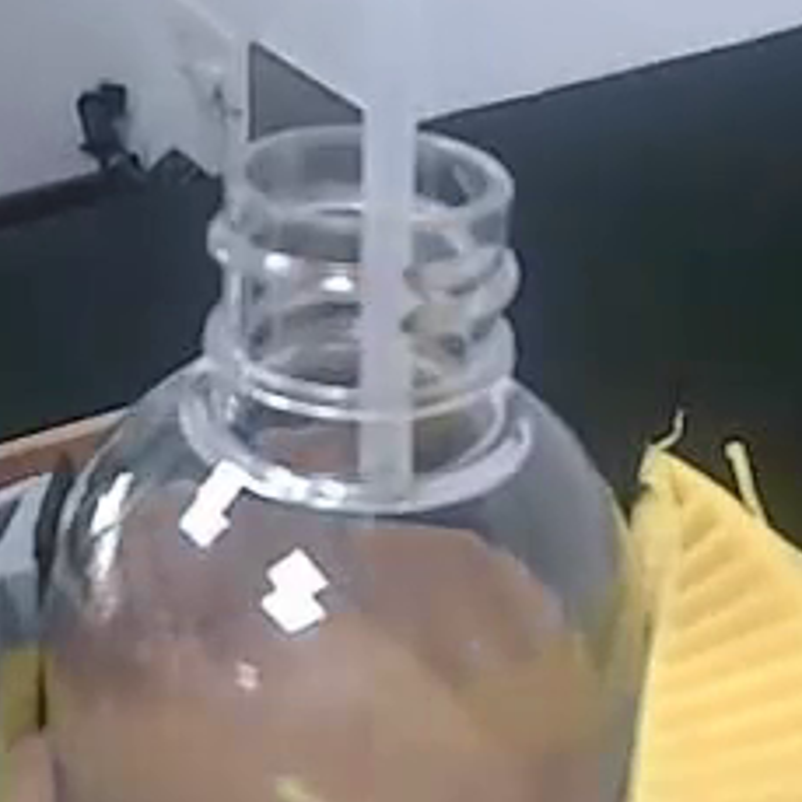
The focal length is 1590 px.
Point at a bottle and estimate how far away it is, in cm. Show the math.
Location: (344, 688)
Edges: (47, 607), (639, 607)
Size in the image = 639 − 47 = 592 px
Physical size ≈ 4.3 cm
Depth = focal length × physical size ÷ size in the image = 1590 × 4.3 ÷ 592 = 11.5 cm
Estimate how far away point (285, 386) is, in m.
0.109
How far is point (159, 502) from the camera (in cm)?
11.3
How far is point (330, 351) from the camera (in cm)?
10.8
